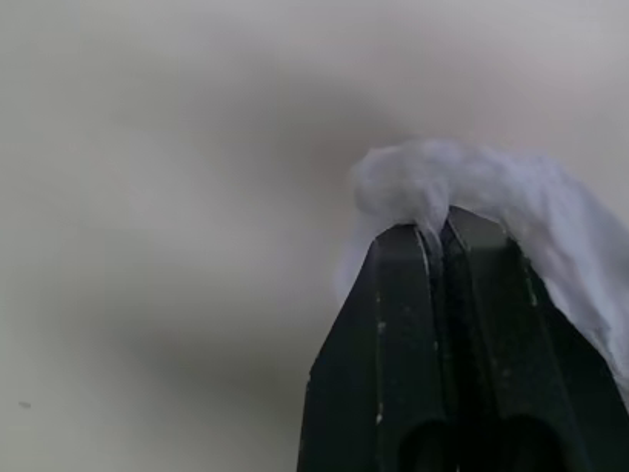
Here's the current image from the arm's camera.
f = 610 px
The distance between the lens and point column 489, row 299 is seven centimetres.
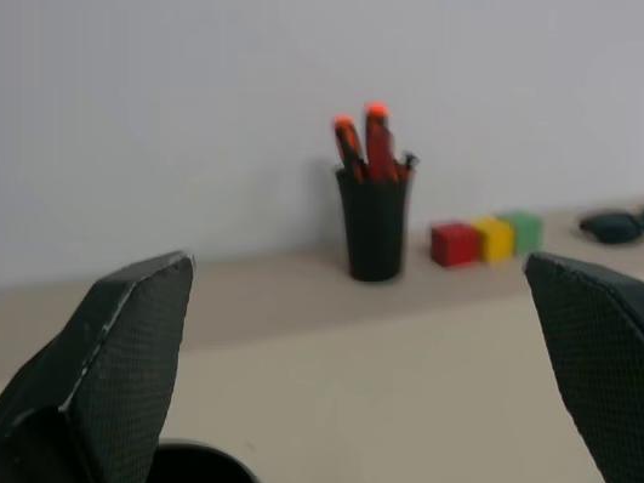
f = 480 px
The distance between the lens and point column 566, row 324 is nine centimetres.
